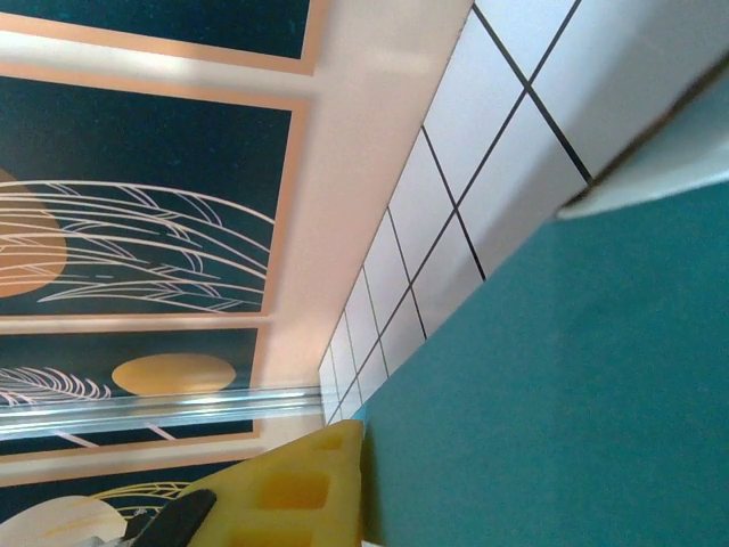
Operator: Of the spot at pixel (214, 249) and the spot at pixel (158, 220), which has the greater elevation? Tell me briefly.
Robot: The spot at pixel (158, 220) is higher.
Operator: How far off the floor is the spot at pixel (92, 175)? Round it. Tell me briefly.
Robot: Its height is 27 centimeters.
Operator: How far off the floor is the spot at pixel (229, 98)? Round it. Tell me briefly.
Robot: Its height is 16 centimeters.
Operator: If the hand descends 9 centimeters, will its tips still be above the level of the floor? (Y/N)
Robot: Y
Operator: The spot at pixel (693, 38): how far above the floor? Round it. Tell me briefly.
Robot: It's 0 centimeters up.
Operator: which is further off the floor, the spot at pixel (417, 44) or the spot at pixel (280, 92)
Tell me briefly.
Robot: It's the spot at pixel (280, 92).
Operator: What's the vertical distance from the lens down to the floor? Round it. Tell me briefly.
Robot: The camera is at 17 centimeters.
